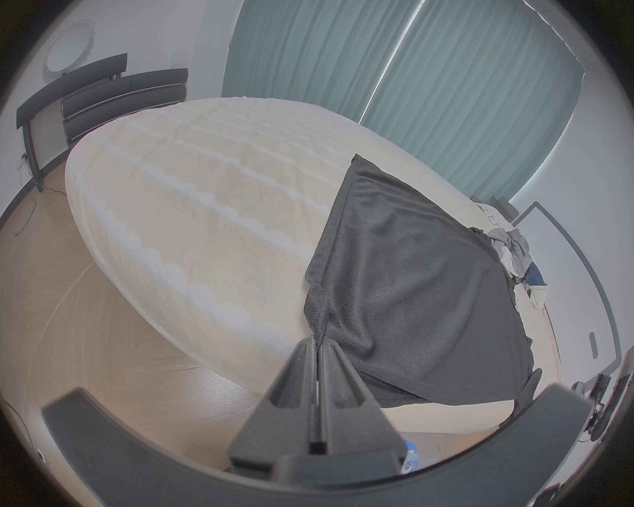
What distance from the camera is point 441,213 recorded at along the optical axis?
1.027 feet

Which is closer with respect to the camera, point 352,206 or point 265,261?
point 265,261

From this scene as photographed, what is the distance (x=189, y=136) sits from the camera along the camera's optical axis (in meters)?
0.206

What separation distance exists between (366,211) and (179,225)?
0.666ft

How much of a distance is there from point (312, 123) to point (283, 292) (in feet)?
1.994

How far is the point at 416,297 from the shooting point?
150 millimetres

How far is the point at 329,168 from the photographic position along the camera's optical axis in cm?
28.4

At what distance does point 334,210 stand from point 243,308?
15.0 cm

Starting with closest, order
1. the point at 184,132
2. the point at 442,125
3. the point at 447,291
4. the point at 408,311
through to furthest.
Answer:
the point at 408,311 → the point at 447,291 → the point at 184,132 → the point at 442,125

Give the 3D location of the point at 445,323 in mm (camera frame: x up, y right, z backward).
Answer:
(-73, 134, -143)

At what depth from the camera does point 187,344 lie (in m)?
0.113

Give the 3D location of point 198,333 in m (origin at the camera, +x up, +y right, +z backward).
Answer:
(-0.060, -0.087, -0.104)

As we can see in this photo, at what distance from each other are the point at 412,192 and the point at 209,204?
1.179 feet

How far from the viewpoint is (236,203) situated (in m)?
0.159

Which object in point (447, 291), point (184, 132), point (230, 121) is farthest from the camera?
point (230, 121)

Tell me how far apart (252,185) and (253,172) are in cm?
3.0

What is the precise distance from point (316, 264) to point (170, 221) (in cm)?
13.5

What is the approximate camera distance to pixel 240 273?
12.2 centimetres

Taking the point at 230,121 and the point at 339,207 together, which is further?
the point at 230,121

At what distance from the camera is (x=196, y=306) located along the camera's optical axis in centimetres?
10.3

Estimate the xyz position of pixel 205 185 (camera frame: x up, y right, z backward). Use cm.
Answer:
(7.3, -11.9, -15.7)

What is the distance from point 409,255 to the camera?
0.601 ft

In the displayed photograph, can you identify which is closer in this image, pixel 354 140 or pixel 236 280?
pixel 236 280
